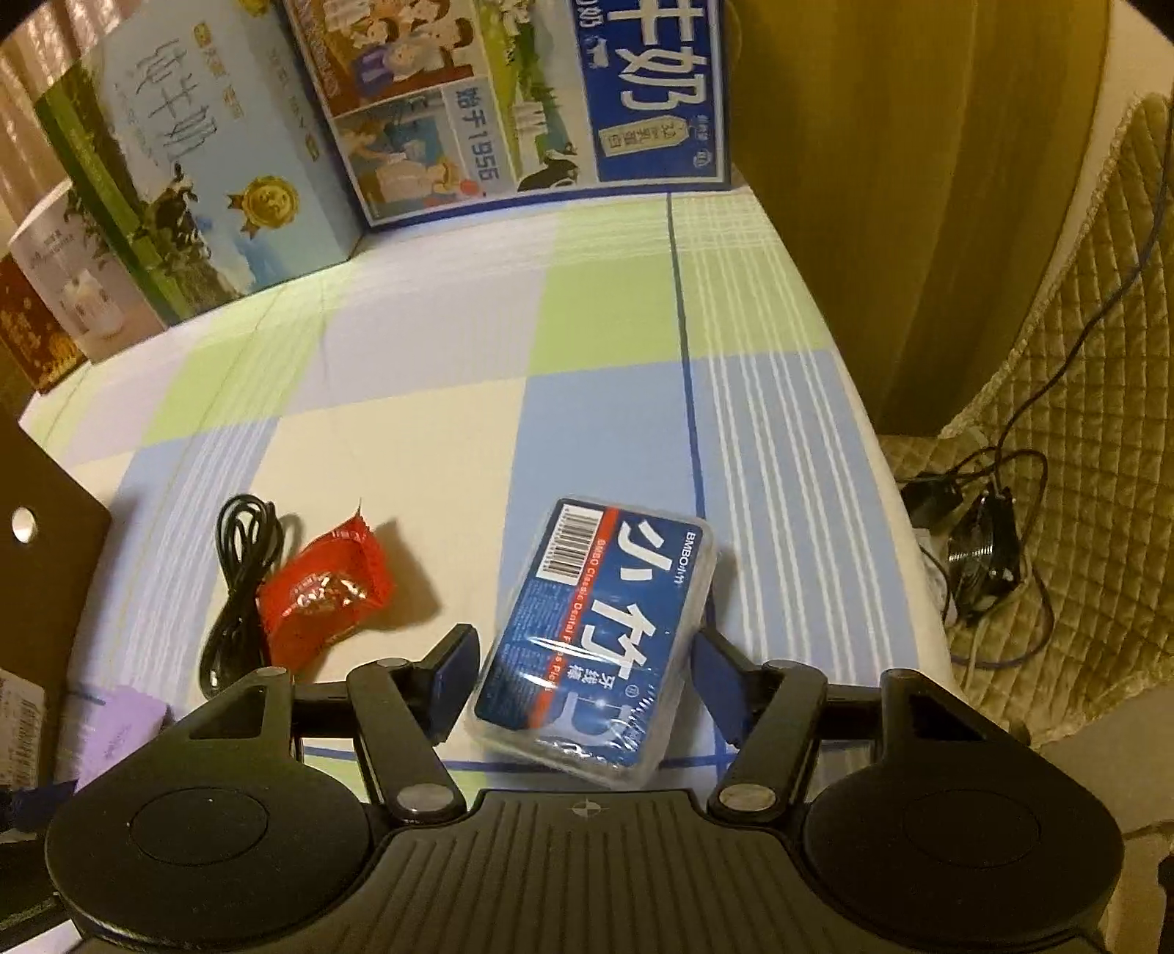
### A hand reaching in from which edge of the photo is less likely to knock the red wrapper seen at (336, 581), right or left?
right

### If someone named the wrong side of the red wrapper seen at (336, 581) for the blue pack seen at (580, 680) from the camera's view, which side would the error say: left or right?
left

